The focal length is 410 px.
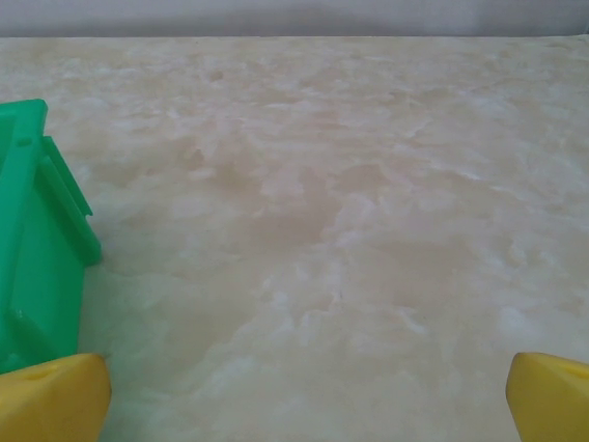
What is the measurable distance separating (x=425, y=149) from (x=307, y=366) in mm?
176

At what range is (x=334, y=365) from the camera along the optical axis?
7.09 inches

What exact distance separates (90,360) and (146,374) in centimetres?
10.2

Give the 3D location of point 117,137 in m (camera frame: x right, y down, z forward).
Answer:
(-0.129, -0.061, 0.301)

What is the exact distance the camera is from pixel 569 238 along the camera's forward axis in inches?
8.86

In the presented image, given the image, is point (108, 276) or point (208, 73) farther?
point (208, 73)

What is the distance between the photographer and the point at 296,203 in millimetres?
250

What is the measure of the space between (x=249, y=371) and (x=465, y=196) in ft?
0.544

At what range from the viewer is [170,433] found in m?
0.163

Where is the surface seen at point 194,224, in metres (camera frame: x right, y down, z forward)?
(-0.058, 0.002, 0.240)

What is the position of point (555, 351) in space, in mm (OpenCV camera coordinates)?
(119, 59, 181)

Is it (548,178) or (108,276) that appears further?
(548,178)

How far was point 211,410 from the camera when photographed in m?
0.169

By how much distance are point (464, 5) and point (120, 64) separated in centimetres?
33.8

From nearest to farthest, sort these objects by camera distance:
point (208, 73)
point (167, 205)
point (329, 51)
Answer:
point (167, 205)
point (208, 73)
point (329, 51)

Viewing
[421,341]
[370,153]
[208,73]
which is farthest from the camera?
[208,73]

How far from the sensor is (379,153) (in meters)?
0.281

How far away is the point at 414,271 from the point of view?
21.3 cm

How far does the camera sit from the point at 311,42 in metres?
0.404

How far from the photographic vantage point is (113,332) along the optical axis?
0.637 ft

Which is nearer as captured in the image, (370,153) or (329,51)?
(370,153)

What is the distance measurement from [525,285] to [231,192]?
6.87 inches

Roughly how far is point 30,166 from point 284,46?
29.6cm
